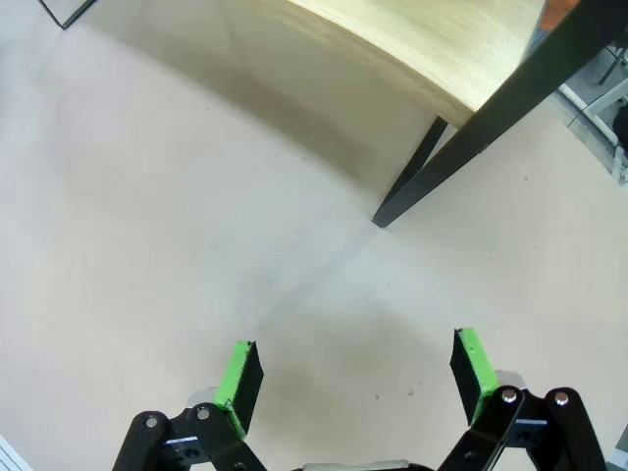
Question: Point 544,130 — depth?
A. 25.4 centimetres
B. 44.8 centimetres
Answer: A

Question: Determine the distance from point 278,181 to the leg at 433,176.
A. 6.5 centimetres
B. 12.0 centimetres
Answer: B

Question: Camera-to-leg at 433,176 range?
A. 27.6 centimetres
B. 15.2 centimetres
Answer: B

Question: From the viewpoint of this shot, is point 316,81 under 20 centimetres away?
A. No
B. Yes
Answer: A

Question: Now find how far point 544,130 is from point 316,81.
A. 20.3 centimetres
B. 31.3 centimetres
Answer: A

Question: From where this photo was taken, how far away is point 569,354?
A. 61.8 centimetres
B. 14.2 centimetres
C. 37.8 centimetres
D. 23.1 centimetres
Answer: D

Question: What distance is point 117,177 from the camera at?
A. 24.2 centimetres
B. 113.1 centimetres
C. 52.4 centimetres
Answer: A

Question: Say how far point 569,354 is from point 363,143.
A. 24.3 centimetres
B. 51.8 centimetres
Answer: A

